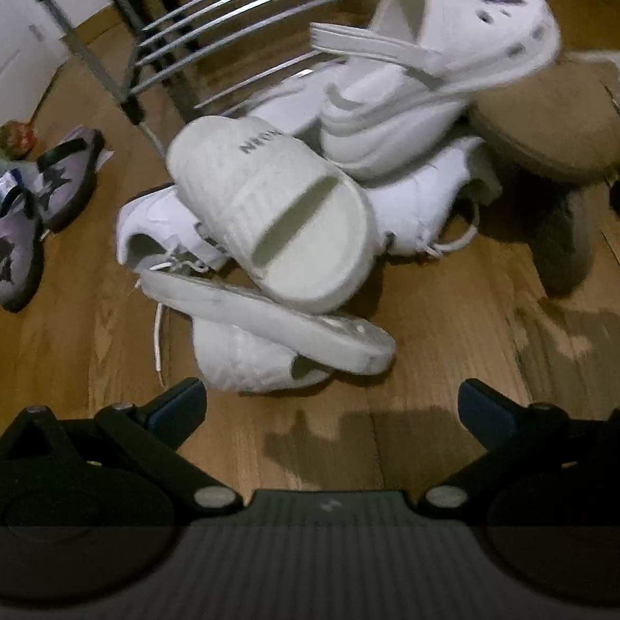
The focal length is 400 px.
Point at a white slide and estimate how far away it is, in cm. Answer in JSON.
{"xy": [285, 212], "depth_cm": 26.3}
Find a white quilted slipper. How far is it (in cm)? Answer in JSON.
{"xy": [235, 361], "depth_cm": 27.6}
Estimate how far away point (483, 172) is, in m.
0.328
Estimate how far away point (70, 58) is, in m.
1.322
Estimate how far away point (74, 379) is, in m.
0.434
